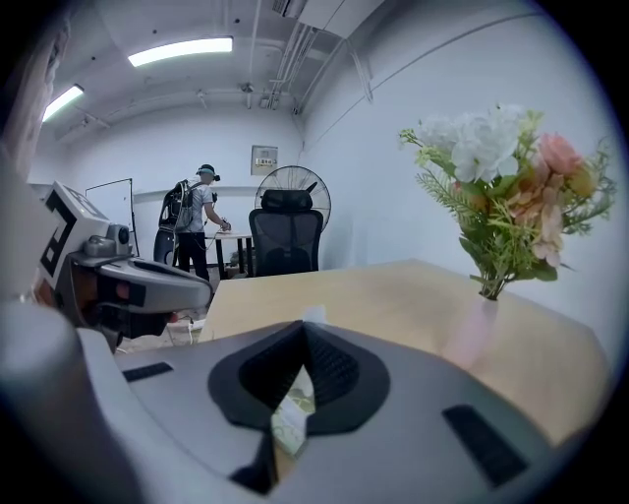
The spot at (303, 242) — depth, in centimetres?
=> 105 cm
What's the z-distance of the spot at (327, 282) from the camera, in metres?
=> 0.46 m
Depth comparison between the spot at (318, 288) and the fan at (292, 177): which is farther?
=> the fan at (292, 177)
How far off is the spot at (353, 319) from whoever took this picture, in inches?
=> 11 in
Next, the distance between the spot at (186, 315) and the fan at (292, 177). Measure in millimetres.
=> 1746 mm
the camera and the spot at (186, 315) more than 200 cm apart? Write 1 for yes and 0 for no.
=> 0
